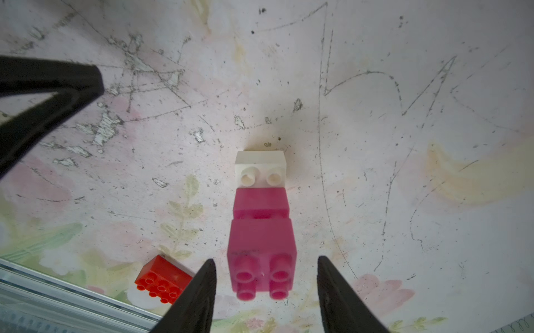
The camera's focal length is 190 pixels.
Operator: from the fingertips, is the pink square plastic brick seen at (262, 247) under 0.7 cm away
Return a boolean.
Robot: false
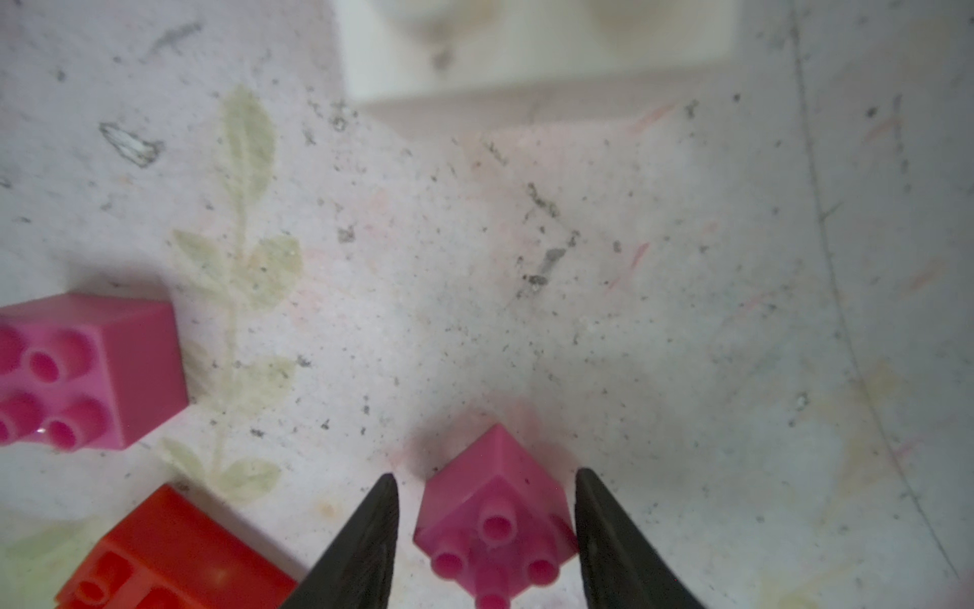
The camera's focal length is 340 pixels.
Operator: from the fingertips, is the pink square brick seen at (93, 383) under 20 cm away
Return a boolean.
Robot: true
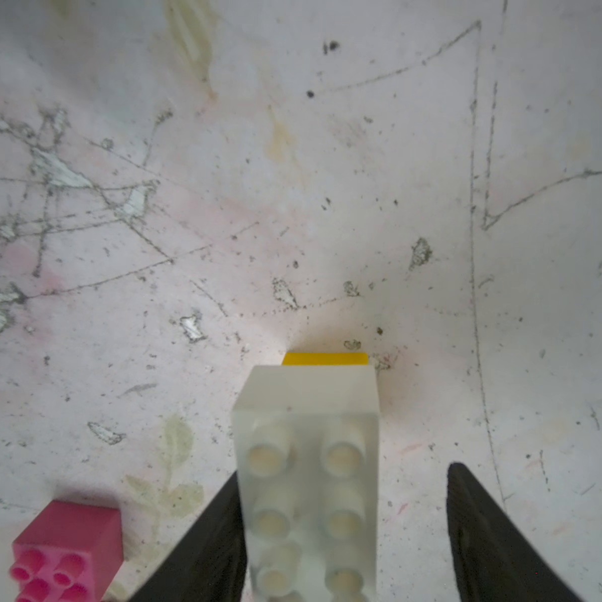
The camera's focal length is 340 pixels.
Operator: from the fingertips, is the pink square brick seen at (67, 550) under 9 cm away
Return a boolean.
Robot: false
